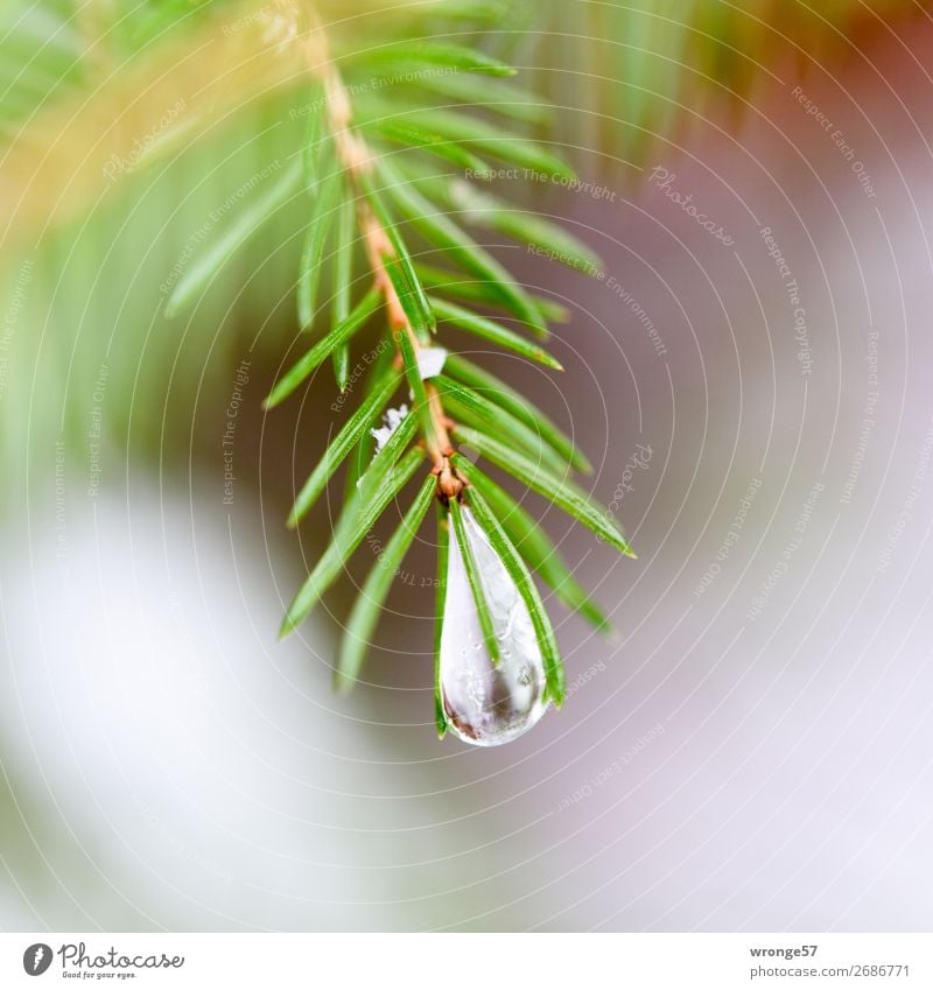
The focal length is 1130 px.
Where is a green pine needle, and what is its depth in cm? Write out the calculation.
Pixel: (441, 617)
Opposite edges: (439, 738), (441, 505)
Apparent size = sqrt((441 - 439)**2 + (738 - 505)**2) = 233 px
Real size ~ 1.4 cm
Depth = focal length * real size / apparent size = 1130 * 1.4 / 233 = 6.8 cm
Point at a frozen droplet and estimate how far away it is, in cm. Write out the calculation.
Pixel: (468, 654)
Opposite edges: (465, 507), (500, 743)
Apparent size = sqrt((500 - 465)**2 + (743 - 507)**2) = 239 px
Real size ~ 1.5 cm
Depth = focal length * real size / apparent size = 1130 * 1.5 / 239 = 7.1 cm
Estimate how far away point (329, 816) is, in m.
0.090
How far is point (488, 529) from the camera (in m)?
0.064
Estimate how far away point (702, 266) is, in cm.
8.3
